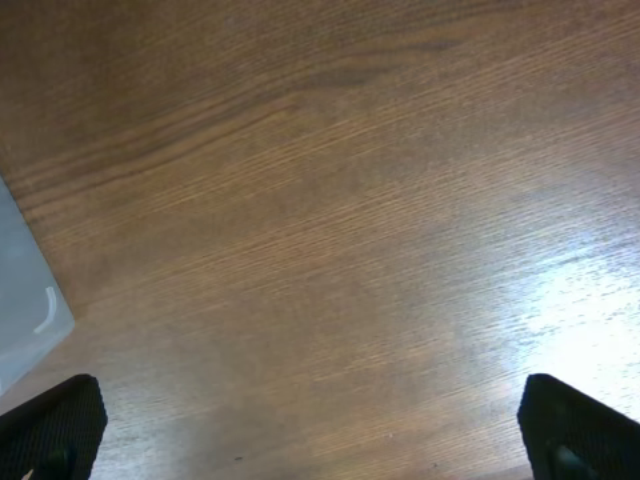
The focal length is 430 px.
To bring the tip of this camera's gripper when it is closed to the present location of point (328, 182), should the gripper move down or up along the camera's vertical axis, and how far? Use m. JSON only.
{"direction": "up", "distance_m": 0.072}

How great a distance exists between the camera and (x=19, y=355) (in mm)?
251

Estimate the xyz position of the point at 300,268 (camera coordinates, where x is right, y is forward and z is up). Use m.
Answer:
(-0.013, 0.296, -0.020)

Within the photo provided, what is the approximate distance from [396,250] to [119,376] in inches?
8.98

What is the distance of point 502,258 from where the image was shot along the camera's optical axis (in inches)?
11.29

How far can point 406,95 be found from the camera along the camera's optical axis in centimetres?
26.5

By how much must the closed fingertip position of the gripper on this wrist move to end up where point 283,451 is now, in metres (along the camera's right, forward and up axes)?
(-0.025, 0.237, -0.128)

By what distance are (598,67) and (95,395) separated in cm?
30.0

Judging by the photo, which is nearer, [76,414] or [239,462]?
[76,414]

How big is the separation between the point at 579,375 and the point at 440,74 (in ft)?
0.740

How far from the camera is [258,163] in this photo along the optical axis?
11.01 inches

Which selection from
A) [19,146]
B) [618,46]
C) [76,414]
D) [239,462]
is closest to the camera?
[76,414]

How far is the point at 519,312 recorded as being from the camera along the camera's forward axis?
0.968 feet

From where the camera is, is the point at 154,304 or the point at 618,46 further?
the point at 154,304

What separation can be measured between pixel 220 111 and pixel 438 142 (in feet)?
0.453

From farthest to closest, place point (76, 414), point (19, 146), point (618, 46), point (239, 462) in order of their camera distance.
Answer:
1. point (239, 462)
2. point (19, 146)
3. point (618, 46)
4. point (76, 414)

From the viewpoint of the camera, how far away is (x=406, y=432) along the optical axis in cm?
32.2

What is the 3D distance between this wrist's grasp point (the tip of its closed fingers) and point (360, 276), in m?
0.202

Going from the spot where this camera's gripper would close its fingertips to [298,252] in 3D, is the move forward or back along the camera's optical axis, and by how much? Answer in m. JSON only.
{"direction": "forward", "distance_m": 0.198}

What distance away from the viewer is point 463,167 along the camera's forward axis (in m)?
0.274

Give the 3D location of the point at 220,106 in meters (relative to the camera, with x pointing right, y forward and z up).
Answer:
(-0.063, 0.272, 0.085)

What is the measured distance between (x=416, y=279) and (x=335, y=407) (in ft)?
0.375

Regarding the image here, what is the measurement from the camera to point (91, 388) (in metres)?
0.092

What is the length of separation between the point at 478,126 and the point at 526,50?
5.0 cm

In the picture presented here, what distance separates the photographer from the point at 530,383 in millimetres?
93

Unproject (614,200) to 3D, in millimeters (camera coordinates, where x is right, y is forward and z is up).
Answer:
(184, 274, 25)
